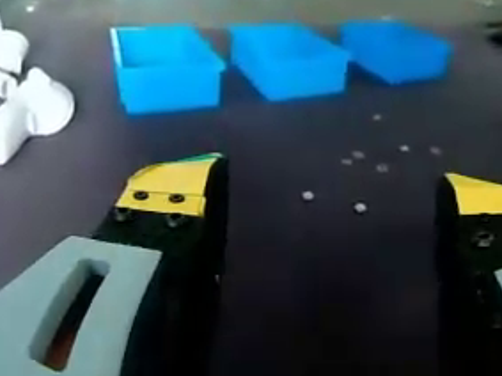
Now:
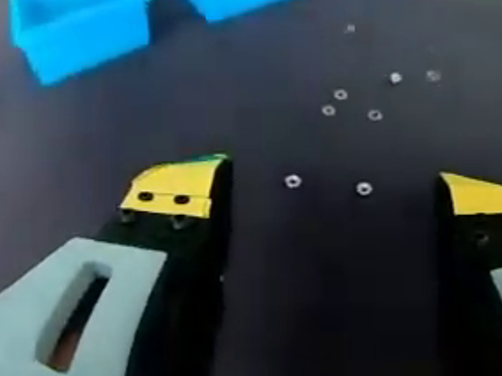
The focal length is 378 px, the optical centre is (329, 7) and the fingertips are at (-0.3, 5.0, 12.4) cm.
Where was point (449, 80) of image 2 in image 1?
[448, 154]
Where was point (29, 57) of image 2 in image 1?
[120, 91]
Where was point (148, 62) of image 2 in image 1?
[215, 118]
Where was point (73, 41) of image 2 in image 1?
[158, 86]
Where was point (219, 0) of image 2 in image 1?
[277, 86]
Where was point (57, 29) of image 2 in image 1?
[147, 73]
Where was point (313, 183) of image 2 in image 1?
[327, 205]
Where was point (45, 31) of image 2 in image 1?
[137, 73]
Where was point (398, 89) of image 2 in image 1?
[406, 156]
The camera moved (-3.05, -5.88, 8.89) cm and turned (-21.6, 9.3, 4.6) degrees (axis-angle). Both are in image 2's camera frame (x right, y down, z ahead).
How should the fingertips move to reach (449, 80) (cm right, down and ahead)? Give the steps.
In image 1: (448, 154)
Lens distortion: too large to triangulate
Depth ≈ 29.7 cm
Right of the camera ≈ 9.9 cm
Down from the camera ≈ 6.1 cm
From the fingertips = (right, down, depth) - fingertips = (9.9, 6.1, 29.7) - (-0.3, 5.0, 12.4) = (10.2, 1.1, 17.3) cm
Is that point where the fingertips would close? no
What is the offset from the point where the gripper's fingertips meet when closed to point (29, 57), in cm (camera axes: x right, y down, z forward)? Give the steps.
In image 1: (120, 91)
Lens distortion: noticeable, but triangulation still works here
Corrected for the turn = (120, 91) rotated by (21.6, -9.3, -4.6) degrees = (39, -32)
Parallax in y = -32 - 57 = -89 px
Pixels from centre = -32 - 7 = -39 px
Depth = (focal length × move down - pixels from centre × move ahead) / parallax = (378 × (-5.88) - (-39) × 8.89) / (-89) = (-2222.64 - (-346.71)) / (-89) = -1875.93 / (-89) = 21.1 cm
Right of the camera ≈ -22.2 cm
Down from the camera ≈ 3.7 cm
From the fingertips = (right, down, depth) - fingertips = (-22.2, 3.7, 21.1) - (-0.3, 5.0, 12.4) = (-21.9, -1.3, 8.7) cm
Is that point where the fingertips would close? no
